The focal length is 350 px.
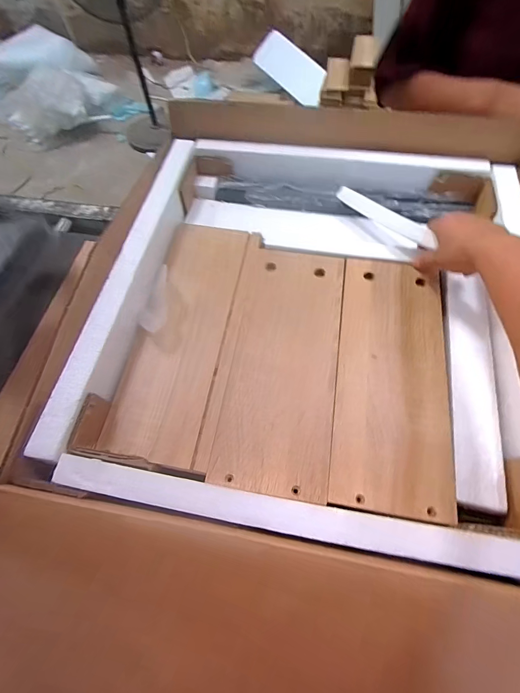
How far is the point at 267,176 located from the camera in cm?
51.7

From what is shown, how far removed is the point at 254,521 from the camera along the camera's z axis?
27.2 cm

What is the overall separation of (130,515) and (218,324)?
22.0 centimetres

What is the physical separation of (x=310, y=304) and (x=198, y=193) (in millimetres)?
247

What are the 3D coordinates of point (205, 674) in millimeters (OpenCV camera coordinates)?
(-43, 262, 277)

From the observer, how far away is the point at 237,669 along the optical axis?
10.46 inches

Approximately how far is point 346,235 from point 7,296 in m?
0.512

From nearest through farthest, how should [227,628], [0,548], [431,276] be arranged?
[227,628] < [0,548] < [431,276]

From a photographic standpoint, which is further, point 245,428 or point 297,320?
point 297,320

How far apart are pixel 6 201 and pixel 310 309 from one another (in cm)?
84.9

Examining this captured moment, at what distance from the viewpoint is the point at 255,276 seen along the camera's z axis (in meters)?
0.451

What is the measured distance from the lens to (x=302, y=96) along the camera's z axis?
91.40 inches

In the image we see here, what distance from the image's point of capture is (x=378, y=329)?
0.406m

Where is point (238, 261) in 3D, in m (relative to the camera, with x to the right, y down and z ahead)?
(-0.029, -0.114, 0.462)

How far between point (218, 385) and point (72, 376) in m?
0.145

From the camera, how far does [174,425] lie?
1.179 feet

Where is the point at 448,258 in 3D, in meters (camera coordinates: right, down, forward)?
(0.198, -0.092, 0.364)

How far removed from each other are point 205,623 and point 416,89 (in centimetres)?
74.0

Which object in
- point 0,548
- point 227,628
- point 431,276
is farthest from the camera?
point 431,276

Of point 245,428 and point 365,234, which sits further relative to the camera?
point 365,234

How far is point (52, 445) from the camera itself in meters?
0.304

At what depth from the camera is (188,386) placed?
15.03 inches

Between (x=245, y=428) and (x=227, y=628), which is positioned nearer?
(x=227, y=628)
